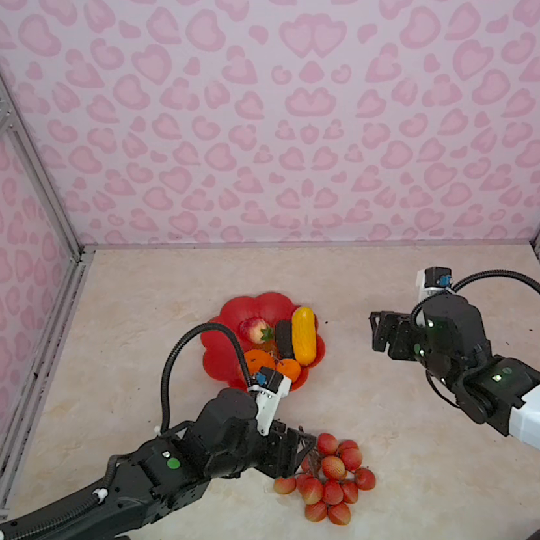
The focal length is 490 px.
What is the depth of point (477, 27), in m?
0.881
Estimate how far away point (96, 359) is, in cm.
103.3
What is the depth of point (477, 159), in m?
1.092
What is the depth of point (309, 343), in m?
0.977
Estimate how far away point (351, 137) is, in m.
1.045
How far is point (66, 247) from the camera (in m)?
1.235
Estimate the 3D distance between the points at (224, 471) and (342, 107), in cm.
73.0
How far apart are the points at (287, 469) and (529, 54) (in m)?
0.862
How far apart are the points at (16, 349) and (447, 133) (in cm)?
102.3
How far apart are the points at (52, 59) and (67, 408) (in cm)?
66.7
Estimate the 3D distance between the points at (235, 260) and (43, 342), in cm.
47.8
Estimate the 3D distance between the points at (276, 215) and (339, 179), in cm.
18.4
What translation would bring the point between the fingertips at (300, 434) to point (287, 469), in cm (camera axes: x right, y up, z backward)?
-2.2, -2.3, 9.1
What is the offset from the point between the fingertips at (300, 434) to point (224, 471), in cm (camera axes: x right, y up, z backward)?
-10.5, -0.7, 14.0
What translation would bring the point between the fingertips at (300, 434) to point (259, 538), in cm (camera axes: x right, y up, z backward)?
-6.7, -17.9, -2.0
